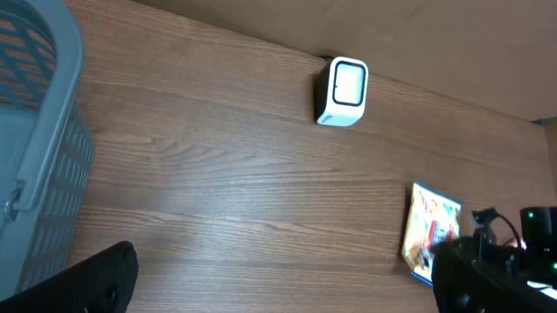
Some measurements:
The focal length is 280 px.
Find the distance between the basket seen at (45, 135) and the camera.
19.5 cm

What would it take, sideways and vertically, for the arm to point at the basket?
16.2 cm left / 0.1 cm up

